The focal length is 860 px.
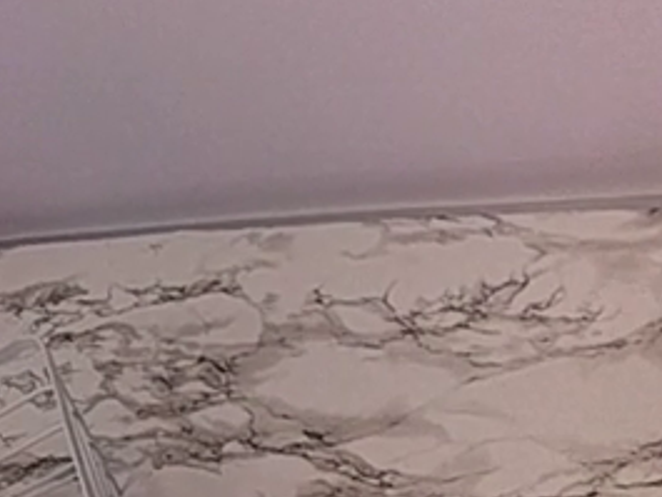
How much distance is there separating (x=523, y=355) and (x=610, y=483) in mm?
103

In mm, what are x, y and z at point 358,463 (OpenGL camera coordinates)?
(16, -121, -477)

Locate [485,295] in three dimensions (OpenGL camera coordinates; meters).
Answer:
(0.099, -0.030, -0.546)

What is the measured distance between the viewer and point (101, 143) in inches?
27.08

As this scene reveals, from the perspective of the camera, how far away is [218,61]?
60.4cm

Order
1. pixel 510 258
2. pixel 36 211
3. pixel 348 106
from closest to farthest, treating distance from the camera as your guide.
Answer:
pixel 510 258
pixel 348 106
pixel 36 211

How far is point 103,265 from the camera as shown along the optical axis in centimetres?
69.9

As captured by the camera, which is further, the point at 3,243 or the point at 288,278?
the point at 3,243

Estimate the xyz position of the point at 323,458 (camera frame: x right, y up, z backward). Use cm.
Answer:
(-0.4, -12.1, -48.8)

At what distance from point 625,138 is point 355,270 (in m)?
0.208

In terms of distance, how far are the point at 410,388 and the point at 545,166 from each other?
19.5cm

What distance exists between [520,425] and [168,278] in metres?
0.313

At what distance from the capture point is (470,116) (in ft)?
1.909

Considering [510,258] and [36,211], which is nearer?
[510,258]

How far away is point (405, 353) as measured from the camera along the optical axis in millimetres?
530

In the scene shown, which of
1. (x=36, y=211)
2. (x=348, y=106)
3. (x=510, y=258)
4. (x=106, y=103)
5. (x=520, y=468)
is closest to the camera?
(x=520, y=468)

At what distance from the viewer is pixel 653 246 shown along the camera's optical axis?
0.533m

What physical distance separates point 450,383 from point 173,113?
0.303 meters

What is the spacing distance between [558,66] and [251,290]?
266mm

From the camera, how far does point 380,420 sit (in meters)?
0.496

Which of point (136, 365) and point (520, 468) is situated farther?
point (136, 365)

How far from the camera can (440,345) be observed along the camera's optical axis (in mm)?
526

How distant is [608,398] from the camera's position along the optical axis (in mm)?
459
